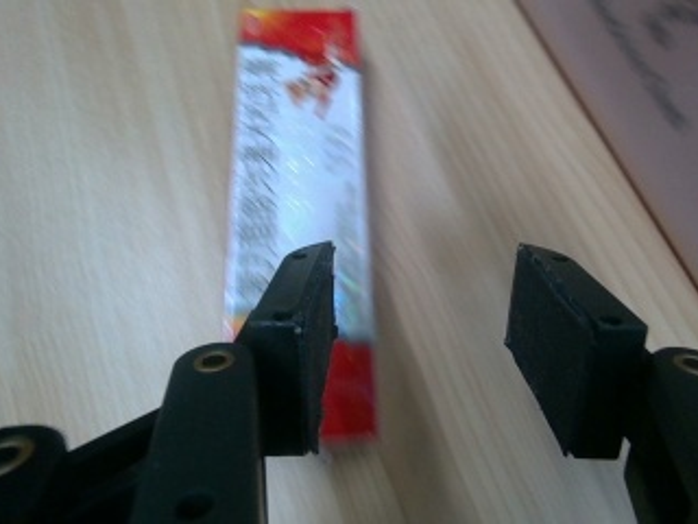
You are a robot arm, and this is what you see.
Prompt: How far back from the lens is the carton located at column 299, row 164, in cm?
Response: Somewhere near 14.7 centimeters.

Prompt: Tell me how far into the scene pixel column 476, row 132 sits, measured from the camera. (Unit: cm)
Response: 17.5 centimeters from the camera.

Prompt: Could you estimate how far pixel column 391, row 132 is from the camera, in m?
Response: Roughly 0.174 meters.

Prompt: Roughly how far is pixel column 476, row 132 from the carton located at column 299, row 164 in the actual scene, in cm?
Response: It's about 7.1 centimeters.

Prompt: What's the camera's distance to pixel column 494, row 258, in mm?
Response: About 159 millimeters from the camera.

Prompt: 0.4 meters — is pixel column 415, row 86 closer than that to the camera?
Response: yes

